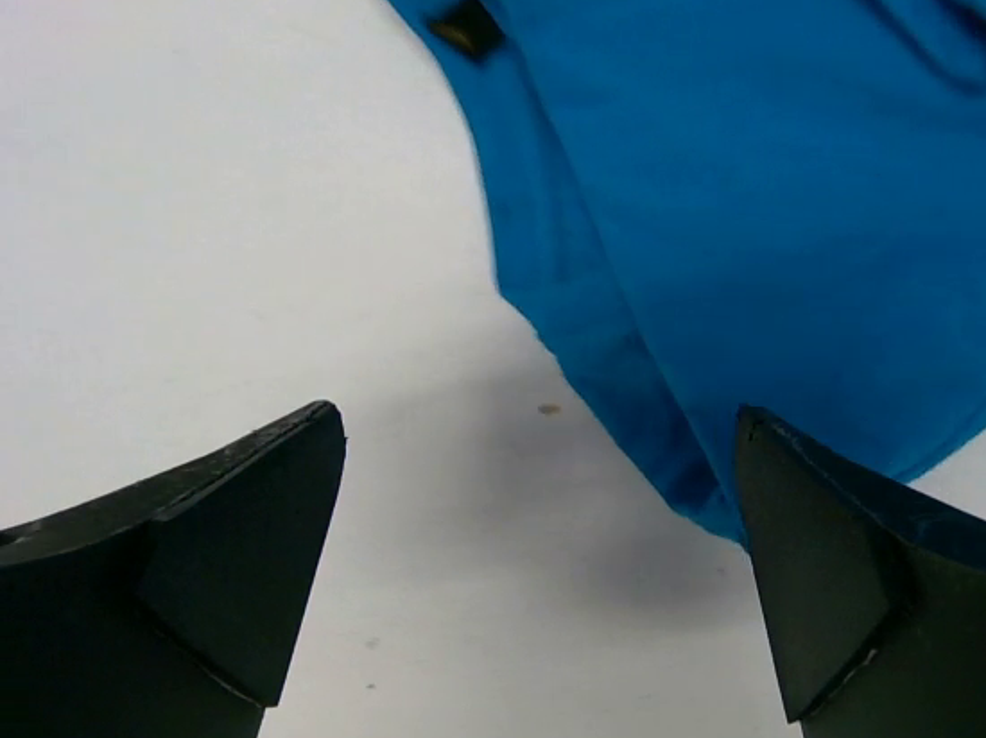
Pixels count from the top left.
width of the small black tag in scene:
0.013 m
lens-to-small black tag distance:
0.191 m
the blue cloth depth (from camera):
0.197 m
